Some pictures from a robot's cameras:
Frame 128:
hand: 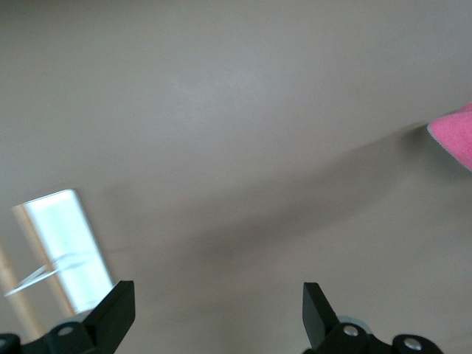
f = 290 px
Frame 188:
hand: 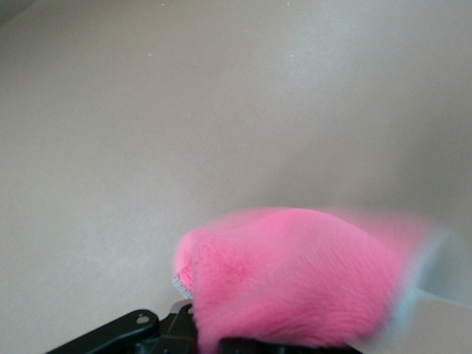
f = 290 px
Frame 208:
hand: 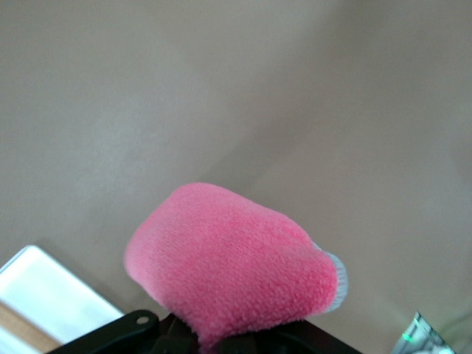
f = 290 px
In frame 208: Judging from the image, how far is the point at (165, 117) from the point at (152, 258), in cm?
The real-world distance between the point at (165, 117) and the point at (152, 258) is approximately 30.0 centimeters.
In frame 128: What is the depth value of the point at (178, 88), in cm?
Measured from the camera, the point at (178, 88) is 50.7 centimeters away.
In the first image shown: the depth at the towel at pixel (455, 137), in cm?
The towel at pixel (455, 137) is at a depth of 44.6 centimeters.
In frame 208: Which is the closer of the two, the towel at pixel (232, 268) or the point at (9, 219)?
Between the towel at pixel (232, 268) and the point at (9, 219), the lens is nearest to the towel at pixel (232, 268).
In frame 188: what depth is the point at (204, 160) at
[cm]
The point at (204, 160) sits 36.1 centimeters from the camera.
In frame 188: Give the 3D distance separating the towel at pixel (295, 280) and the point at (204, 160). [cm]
The 3D distance between the towel at pixel (295, 280) and the point at (204, 160) comes to 24.0 centimeters.
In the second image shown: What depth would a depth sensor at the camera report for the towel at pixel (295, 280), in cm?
From where the picture was taken, the towel at pixel (295, 280) is about 14.4 centimeters away.
